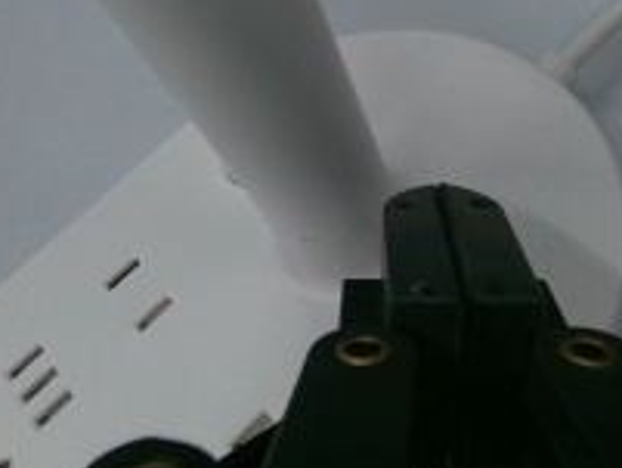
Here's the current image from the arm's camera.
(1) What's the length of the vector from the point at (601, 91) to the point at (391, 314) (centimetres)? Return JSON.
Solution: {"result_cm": 11.5}
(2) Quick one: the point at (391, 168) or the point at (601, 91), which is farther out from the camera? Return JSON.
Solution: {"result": "point at (601, 91)"}
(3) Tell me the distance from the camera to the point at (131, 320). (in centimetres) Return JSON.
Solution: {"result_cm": 13.4}
